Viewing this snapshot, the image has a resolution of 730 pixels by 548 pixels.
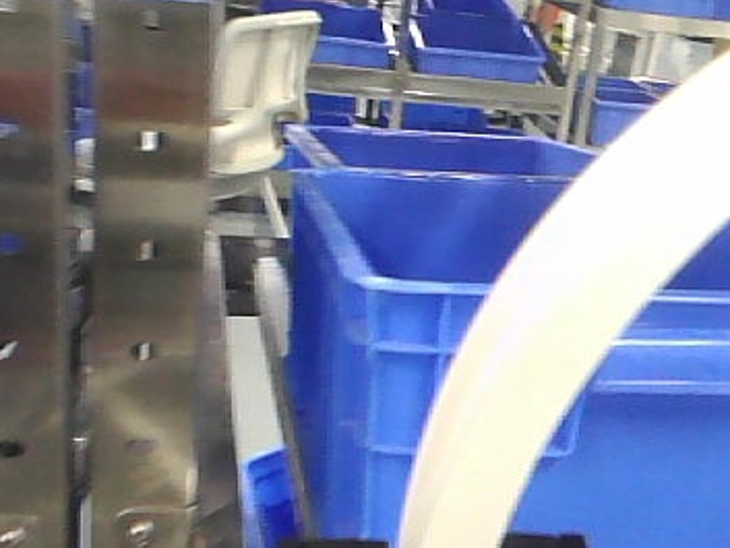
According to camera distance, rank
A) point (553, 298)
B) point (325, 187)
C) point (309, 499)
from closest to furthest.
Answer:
1. point (553, 298)
2. point (309, 499)
3. point (325, 187)

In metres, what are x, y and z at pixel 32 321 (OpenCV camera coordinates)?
(-0.145, 0.021, 0.452)

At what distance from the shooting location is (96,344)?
18.49 inches

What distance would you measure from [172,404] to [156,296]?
2.30 inches

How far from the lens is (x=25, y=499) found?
1.557 feet

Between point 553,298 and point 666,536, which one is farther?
point 666,536

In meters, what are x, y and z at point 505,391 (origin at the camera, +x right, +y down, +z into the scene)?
(0.013, 0.011, 0.096)

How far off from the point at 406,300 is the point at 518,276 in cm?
33.6

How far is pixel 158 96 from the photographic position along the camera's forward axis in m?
0.438

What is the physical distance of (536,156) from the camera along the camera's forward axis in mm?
1073

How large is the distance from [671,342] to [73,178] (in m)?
0.283

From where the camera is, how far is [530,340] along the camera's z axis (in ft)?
0.310

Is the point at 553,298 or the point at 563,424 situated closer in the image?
the point at 553,298

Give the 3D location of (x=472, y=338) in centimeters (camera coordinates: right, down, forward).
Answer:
(1.1, 0.7, 10.7)

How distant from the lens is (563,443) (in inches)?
19.66

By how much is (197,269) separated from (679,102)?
15.41 inches

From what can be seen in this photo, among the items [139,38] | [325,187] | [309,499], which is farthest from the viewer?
[325,187]

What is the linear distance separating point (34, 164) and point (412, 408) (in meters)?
0.199

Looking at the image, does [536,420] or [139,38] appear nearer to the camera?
[536,420]

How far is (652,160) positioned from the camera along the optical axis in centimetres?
9.3

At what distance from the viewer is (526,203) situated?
0.895m

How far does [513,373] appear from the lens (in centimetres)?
9.6

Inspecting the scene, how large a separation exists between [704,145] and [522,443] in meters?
0.032
